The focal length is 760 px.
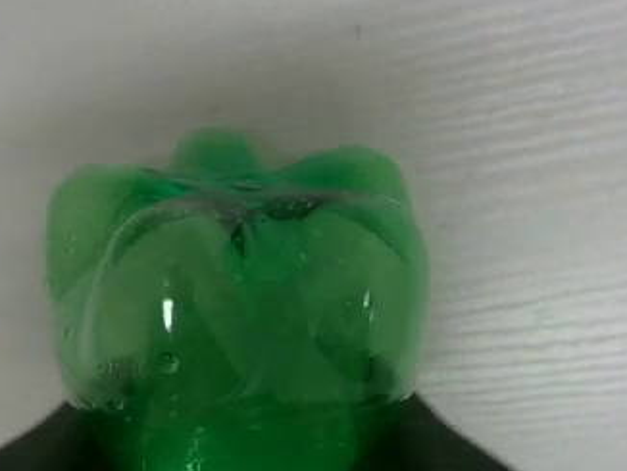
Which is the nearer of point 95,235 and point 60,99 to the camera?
point 95,235

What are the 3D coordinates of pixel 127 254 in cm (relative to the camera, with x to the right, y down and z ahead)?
(-2.5, 0.3, 10.2)

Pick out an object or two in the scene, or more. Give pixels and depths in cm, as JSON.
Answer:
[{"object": "green bottle", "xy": [239, 387], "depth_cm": 10.2}]

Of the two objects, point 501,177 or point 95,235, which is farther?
point 501,177

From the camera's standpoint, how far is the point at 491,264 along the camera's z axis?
151 millimetres

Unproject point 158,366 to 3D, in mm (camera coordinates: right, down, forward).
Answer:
(-21, 18, 101)

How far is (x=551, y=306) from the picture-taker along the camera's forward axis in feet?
0.502

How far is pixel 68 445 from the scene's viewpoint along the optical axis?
97 mm

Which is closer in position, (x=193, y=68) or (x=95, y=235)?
(x=95, y=235)

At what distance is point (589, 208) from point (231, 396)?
3.22 inches

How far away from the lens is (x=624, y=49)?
13.7 centimetres

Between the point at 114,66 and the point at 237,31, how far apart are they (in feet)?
0.079

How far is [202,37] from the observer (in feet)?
0.456

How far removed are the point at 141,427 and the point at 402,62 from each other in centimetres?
7.9

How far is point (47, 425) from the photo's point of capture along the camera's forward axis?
10.4 cm

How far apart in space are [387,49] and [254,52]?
0.024m

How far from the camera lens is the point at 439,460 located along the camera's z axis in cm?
9.1

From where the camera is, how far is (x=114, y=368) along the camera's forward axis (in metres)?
0.103
